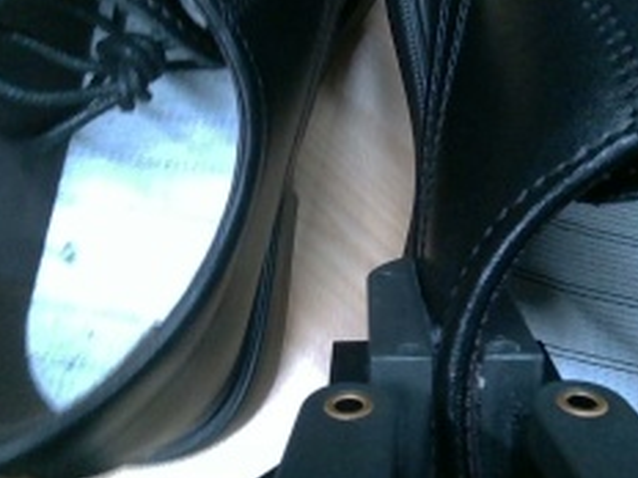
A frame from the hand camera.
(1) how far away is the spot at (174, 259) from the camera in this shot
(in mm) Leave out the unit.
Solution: 199
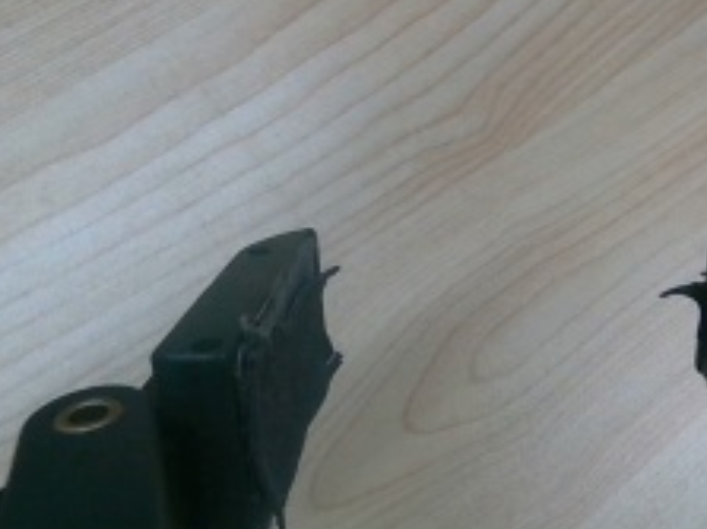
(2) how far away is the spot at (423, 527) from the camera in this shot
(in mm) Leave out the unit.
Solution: 169
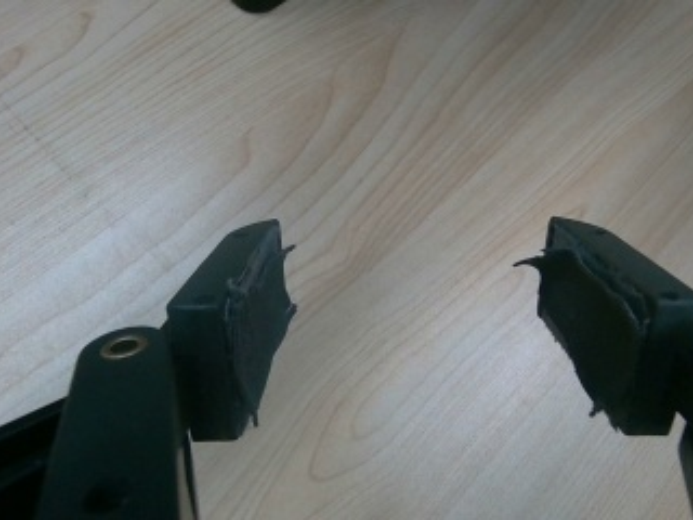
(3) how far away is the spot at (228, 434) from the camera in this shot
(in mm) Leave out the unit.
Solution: 83
